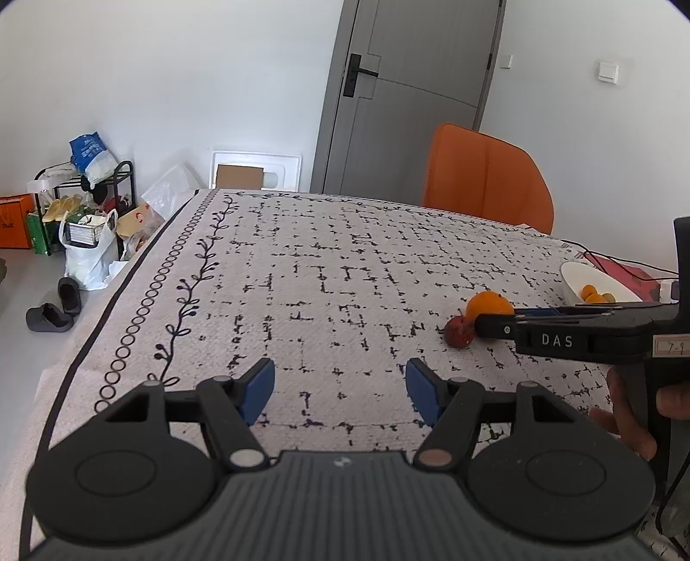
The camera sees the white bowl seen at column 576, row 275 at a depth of 355 mm.
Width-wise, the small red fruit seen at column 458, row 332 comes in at 24 mm.
